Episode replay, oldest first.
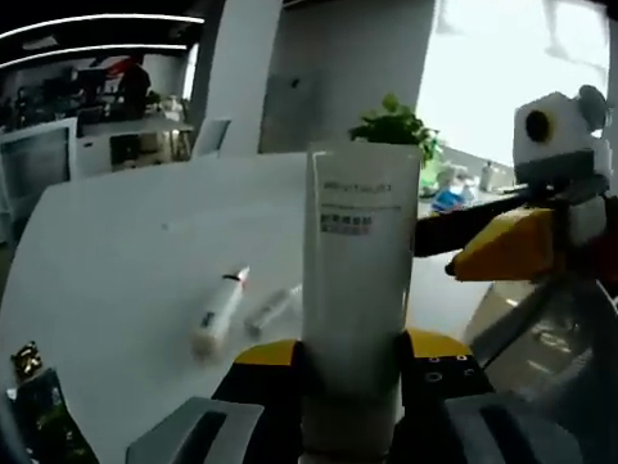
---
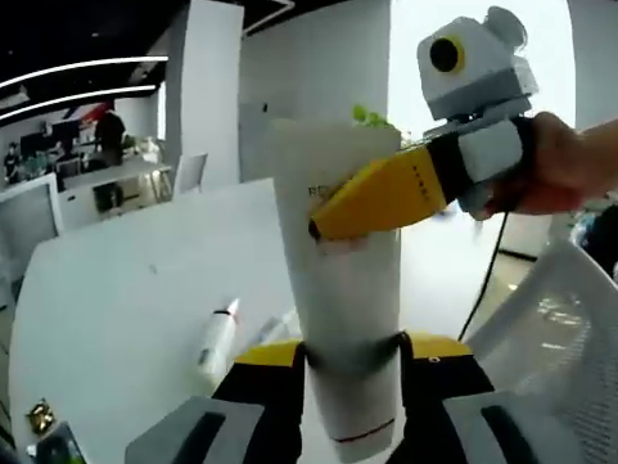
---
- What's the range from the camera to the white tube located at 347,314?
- 9.7 cm
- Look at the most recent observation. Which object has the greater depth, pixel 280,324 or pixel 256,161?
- Pixel 256,161
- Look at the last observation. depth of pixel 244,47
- 339.1 cm
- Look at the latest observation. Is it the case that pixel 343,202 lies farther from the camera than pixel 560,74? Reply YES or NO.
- NO
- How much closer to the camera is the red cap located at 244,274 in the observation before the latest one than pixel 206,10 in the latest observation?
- 169.6 cm
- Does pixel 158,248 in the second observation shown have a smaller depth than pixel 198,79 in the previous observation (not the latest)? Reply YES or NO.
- YES
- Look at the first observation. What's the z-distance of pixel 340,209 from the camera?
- 9.4 cm
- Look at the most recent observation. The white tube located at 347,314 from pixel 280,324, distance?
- 30.1 cm
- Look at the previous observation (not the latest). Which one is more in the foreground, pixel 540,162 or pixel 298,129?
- Pixel 540,162
